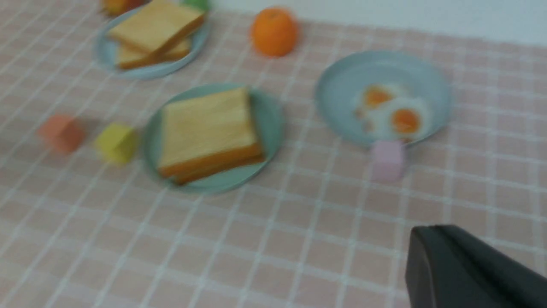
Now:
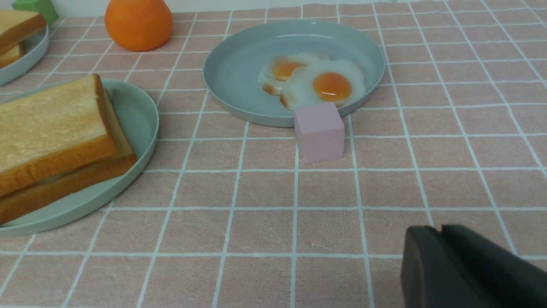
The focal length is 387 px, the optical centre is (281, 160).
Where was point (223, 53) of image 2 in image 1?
[329, 74]
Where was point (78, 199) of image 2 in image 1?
[227, 175]
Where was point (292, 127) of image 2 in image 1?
[369, 149]
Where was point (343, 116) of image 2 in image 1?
[407, 148]
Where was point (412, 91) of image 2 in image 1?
[466, 134]
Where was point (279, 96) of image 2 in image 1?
[365, 121]
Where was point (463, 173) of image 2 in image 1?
[480, 210]
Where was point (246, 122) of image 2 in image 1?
[338, 137]
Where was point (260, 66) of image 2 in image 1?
[354, 89]
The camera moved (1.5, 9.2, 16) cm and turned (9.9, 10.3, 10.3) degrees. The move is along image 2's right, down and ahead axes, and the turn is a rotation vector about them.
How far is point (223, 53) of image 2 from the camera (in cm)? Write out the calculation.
In image 1: (329, 74)
Lens distortion: small
Corrected for the turn = (329, 74) rotated by (-9.9, -10.3, -10.3) degrees = (249, 141)
Disparity in y = 141 - 53 = 88 px
Pixels from centre = 141 - 160 = -19 px
Depth = (focal length × move down - pixels from centre × move ahead) / disparity = (387 × 9.2 - (-19) × 16) / 88 = (3560.4 - (-304)) / 88 = 3864.4 / 88 = 43.9 cm
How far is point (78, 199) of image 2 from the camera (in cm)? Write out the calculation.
In image 1: (227, 175)
Lens distortion: small
Corrected for the turn = (227, 175) rotated by (-9.9, -10.3, -10.3) degrees = (161, 262)
Disparity in x = 161 - 78 = 83 px
Pixels from centre = 161 - 281 = -120 px
Depth = (focal length × move right - pixels from centre × move ahead) / disparity = (387 × 1.5 - (-120) × 16) / 83 = (580.5 - (-1920)) / 83 = 2500.5 / 83 = 30.1 cm
